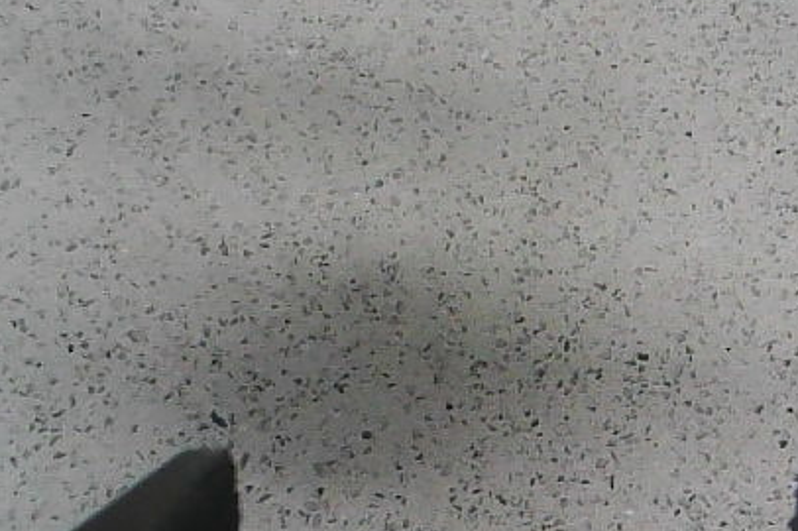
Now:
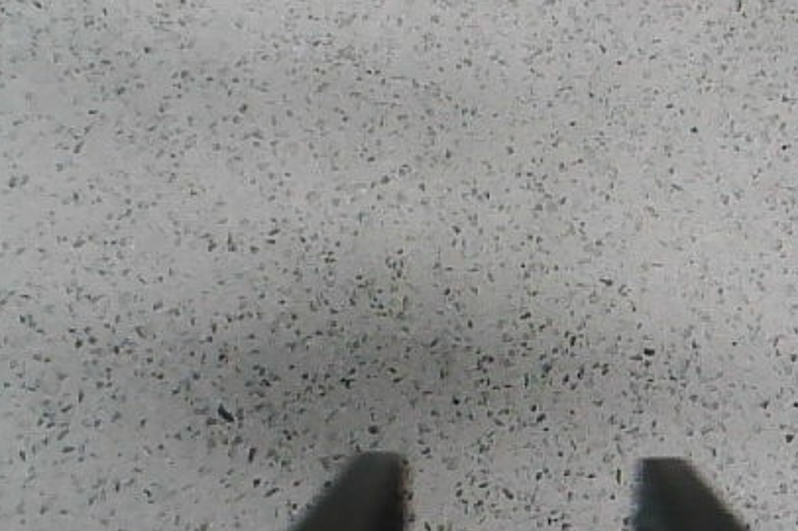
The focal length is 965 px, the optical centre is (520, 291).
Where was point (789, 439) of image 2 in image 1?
[782, 445]
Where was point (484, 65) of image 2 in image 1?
[478, 69]
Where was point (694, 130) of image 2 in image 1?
[689, 134]
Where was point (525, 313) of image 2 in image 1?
[519, 318]
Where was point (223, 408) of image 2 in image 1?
[215, 413]
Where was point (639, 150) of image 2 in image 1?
[634, 154]
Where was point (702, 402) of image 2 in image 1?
[696, 407]
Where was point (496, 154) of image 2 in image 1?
[490, 158]
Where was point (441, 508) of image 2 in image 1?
[434, 514]
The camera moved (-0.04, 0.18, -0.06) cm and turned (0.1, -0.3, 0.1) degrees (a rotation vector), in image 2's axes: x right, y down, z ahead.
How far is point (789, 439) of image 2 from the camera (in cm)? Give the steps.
Match in image 1: (782, 445)
Lens distortion: small
With the camera's turn undone = (782, 445) rotated by (-0.1, 0.3, -0.1) degrees = (788, 446)
Disparity in y = 446 − 439 = 7 px, too small to triangulate
Depth ≈ 27.4 cm
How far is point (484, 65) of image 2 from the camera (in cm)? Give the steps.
Match in image 1: (478, 69)
Lens distortion: small
With the camera's turn undone = (478, 69) rotated by (-0.1, 0.3, -0.1) degrees = (483, 71)
Disparity in y = 71 − 65 = 6 px, too small to triangulate
Depth ≈ 30.9 cm
